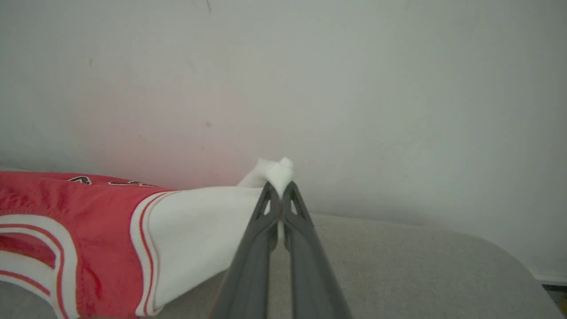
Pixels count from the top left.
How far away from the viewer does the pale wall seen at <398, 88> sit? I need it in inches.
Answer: 10.4 inches, roughly.
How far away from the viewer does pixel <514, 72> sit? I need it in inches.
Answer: That's 9.1 inches.
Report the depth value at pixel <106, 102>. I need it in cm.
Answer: About 33.6 centimeters.
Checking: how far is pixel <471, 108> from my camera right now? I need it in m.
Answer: Depth: 0.265 meters.
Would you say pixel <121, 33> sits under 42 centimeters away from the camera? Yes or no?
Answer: yes
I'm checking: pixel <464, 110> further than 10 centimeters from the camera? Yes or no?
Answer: yes
